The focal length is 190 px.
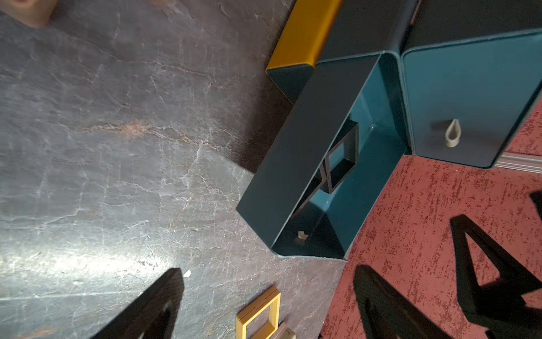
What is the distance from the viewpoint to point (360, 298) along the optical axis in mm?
89

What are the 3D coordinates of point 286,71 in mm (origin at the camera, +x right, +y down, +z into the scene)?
(21, -104, 218)

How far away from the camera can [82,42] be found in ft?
0.436

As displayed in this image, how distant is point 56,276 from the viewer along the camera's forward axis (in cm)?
15.0

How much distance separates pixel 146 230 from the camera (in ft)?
0.622

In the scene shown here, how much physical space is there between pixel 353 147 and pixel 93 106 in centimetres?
28.0

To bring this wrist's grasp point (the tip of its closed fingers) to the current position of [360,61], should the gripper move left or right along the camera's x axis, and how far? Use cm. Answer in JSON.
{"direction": "right", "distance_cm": 7.5}

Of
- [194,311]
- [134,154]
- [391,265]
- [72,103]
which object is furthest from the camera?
[391,265]

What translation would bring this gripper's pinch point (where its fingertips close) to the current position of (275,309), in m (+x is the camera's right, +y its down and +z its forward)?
(0.012, 0.209, 0.277)

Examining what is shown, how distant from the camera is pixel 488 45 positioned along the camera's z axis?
0.112m

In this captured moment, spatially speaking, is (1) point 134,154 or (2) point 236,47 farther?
(2) point 236,47

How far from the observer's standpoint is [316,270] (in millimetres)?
502

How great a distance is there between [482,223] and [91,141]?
2.871ft

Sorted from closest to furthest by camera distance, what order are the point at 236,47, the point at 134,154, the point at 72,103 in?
the point at 72,103
the point at 134,154
the point at 236,47

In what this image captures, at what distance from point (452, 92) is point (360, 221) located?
179 mm

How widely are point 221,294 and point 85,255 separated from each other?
18.2 centimetres

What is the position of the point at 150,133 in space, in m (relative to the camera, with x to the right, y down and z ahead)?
(-0.108, -0.030, 0.174)

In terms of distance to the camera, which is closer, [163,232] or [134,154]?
[134,154]

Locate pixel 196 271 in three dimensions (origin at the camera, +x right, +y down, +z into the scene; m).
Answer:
(-0.092, 0.123, 0.243)

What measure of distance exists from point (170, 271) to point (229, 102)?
6.97 inches

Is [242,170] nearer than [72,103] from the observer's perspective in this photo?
No

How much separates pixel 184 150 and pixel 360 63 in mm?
180

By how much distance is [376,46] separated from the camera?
148 mm

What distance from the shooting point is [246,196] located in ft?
0.613

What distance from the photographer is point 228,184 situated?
0.809 feet

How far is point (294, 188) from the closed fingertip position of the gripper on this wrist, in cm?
7.2

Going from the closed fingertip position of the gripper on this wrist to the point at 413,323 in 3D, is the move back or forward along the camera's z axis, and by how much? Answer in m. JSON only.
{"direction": "back", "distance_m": 0.035}
